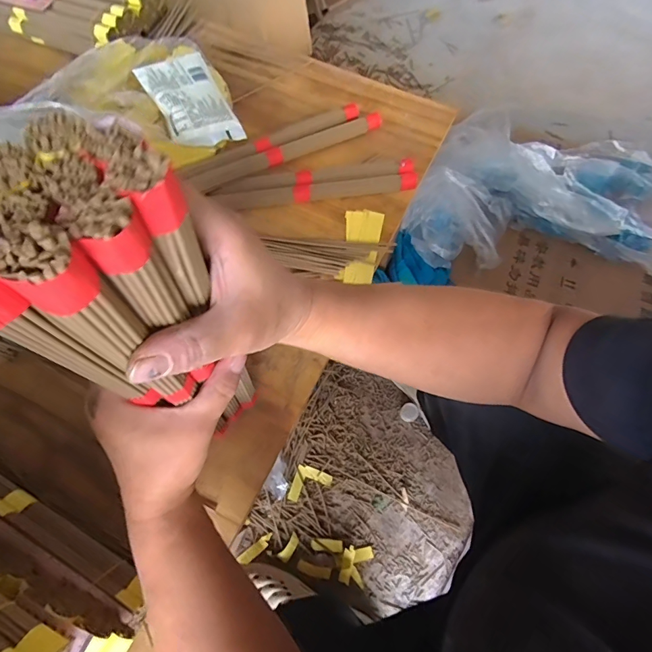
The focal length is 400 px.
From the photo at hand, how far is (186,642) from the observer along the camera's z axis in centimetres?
25.5

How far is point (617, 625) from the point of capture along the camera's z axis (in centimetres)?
19.6

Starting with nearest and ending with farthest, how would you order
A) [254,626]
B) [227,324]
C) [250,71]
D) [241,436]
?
[227,324] → [254,626] → [241,436] → [250,71]

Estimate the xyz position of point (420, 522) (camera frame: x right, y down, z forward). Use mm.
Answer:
(187, 387, 782)

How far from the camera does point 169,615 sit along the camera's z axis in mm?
260

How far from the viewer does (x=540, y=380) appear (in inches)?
12.13

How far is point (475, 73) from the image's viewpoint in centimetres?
123.3

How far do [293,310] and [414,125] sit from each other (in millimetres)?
457

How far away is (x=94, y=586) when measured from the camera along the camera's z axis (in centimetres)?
31.6

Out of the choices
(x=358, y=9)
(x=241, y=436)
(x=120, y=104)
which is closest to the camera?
(x=241, y=436)

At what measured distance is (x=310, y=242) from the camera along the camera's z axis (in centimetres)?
50.6

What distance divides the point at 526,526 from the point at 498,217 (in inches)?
29.84

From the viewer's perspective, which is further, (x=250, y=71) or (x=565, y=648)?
(x=250, y=71)

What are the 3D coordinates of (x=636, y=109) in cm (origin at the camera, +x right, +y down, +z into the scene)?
(95.9, -67.1, 122.8)

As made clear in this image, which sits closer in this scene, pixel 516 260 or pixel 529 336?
pixel 529 336

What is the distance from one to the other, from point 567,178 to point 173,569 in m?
1.119

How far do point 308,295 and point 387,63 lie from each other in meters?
1.314

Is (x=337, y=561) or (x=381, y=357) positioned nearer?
(x=381, y=357)

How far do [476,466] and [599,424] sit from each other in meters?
0.214

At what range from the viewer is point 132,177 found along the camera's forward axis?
138mm

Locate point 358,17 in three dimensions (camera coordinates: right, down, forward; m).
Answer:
(0.108, -1.040, 1.341)

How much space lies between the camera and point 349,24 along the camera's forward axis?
133.5 centimetres

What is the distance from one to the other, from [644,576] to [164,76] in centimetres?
68.0
